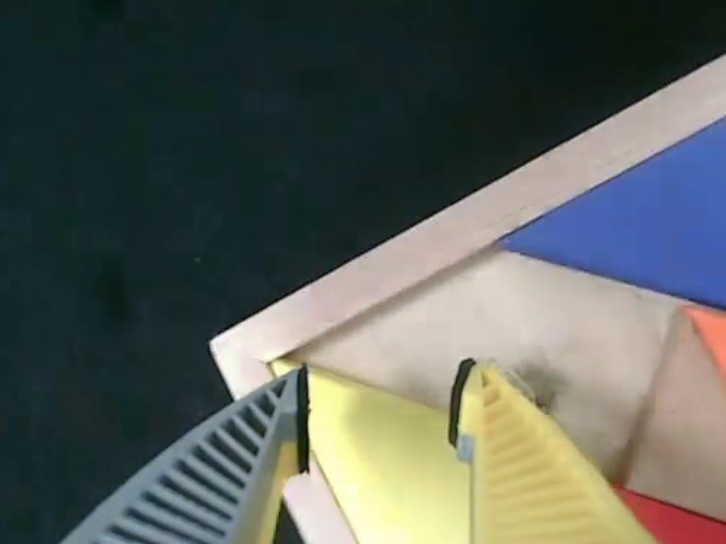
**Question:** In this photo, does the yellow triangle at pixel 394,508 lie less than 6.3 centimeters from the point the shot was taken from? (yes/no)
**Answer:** No

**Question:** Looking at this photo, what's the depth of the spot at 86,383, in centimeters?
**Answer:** 15.0

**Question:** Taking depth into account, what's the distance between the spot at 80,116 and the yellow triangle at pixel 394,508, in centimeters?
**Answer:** 11.3

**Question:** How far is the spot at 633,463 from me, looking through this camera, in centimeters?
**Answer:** 13.7

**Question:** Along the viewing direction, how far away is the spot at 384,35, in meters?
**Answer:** 0.142

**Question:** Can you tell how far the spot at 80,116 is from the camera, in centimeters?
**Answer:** 15.2

